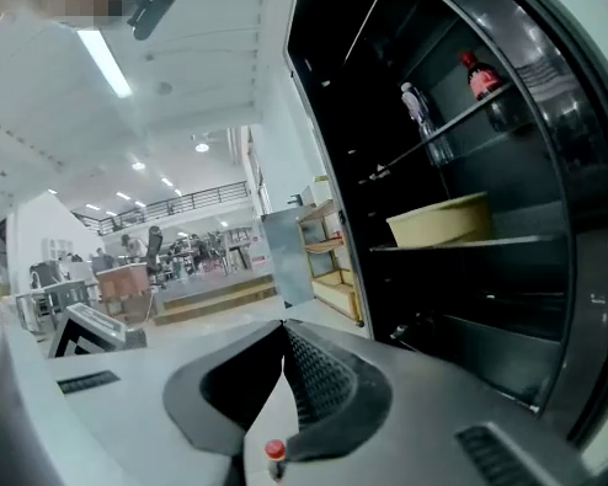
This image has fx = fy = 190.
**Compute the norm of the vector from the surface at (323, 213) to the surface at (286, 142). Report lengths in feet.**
Approximately 4.1 feet

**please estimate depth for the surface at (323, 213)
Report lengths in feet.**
Approximately 4.4 feet

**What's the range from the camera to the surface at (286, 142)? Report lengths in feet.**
Approximately 6.6 feet

